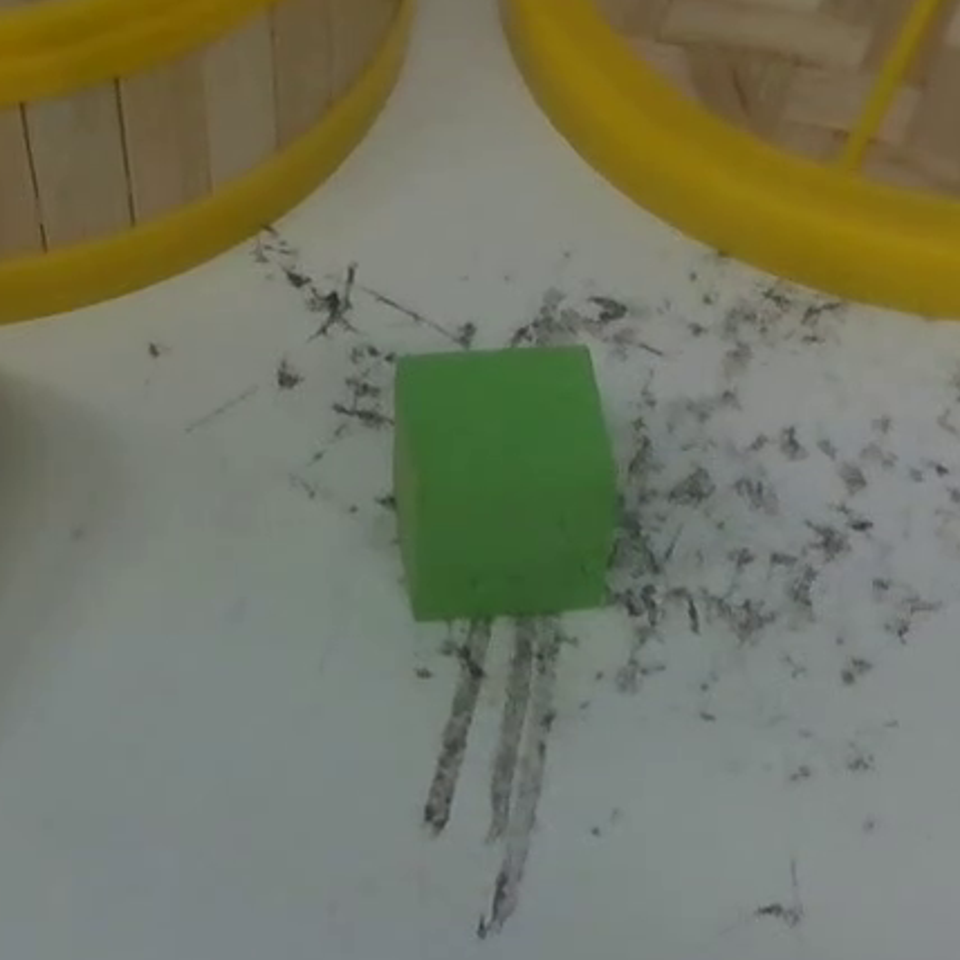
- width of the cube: 3.8 centimetres.
